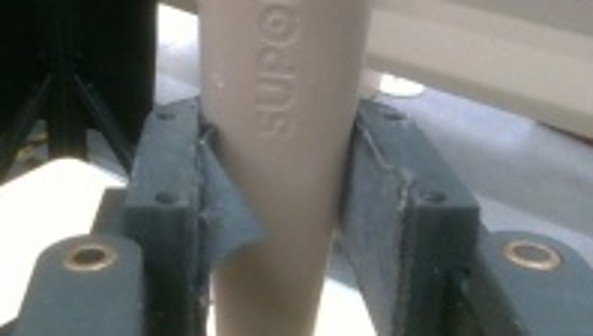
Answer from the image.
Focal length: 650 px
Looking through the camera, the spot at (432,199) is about 3.0 inches away.
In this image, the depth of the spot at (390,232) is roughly 3.2 inches.
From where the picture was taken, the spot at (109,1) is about 52.3 inches away.
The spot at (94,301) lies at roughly 2.5 inches from the camera.
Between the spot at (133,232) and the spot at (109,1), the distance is 53.5 inches.
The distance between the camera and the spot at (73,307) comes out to 2.4 inches.
